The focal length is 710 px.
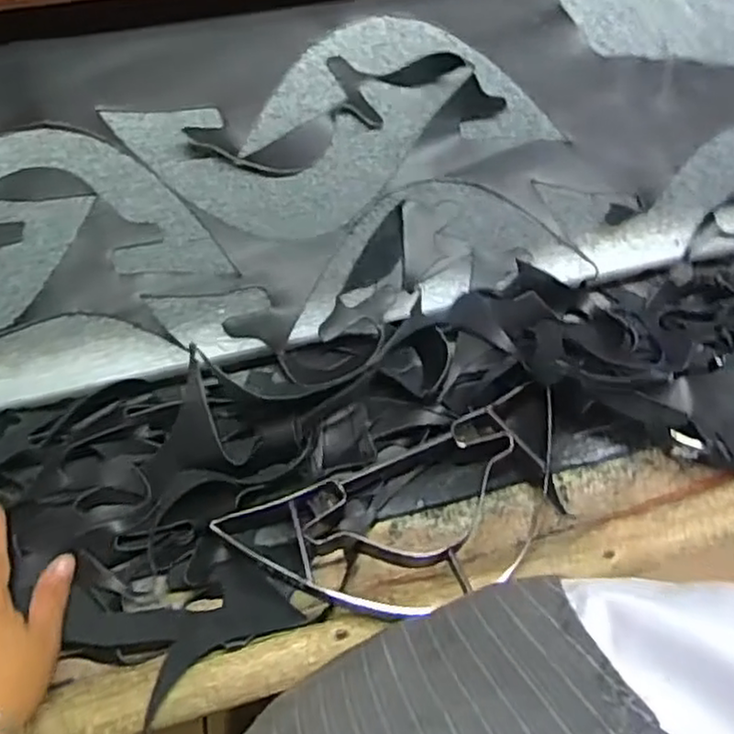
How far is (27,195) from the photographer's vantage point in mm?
528

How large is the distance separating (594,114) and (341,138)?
222mm

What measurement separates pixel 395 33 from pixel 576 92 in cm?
16.3

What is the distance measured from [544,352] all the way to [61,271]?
0.361m

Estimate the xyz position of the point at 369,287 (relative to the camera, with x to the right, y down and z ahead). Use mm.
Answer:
(2, -61, 546)

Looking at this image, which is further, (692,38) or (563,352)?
(692,38)

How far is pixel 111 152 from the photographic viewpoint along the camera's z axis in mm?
544

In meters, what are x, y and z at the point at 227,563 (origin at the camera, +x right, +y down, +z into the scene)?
(-0.098, 0.138, 0.499)

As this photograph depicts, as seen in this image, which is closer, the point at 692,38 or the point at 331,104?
the point at 331,104

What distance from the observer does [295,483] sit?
0.533 m

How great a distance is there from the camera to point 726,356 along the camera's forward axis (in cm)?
56.7

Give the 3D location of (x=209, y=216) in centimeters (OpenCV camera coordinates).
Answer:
(-12.0, -11.5, 54.3)

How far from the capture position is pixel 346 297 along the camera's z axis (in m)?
0.543

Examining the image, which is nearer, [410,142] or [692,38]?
[410,142]

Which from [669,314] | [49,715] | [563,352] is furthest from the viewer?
[669,314]

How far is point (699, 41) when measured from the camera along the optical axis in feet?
2.080

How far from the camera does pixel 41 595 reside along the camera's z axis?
46.9cm

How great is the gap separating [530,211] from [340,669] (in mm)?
374

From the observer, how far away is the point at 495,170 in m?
0.585

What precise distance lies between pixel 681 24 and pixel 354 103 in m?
0.310

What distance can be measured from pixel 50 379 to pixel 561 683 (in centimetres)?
40.0

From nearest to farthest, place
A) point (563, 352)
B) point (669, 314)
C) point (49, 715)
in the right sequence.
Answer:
1. point (49, 715)
2. point (563, 352)
3. point (669, 314)

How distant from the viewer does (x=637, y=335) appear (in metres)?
0.542
